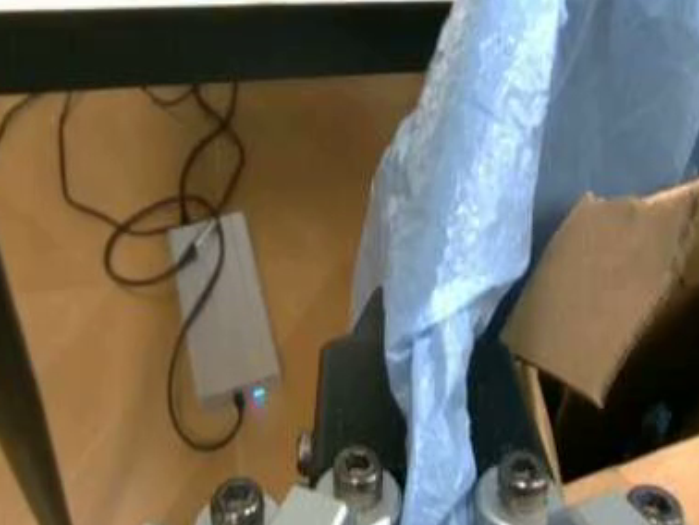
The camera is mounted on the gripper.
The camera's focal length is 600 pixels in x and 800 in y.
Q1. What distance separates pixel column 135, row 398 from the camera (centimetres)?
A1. Pixel column 135, row 398 is at a depth of 96.9 centimeters.

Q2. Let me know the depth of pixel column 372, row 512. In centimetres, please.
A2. From the lens, pixel column 372, row 512 is about 8.9 centimeters away.

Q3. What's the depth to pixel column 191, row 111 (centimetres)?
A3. Pixel column 191, row 111 lies at roughly 125.7 centimeters from the camera.

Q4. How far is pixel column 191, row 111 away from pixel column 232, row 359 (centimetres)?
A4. The real-world distance between pixel column 191, row 111 and pixel column 232, row 359 is approximately 45.8 centimeters.

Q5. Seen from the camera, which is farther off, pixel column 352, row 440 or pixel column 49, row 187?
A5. Given pixel column 352, row 440 and pixel column 49, row 187, the farther one from the lens is pixel column 49, row 187.

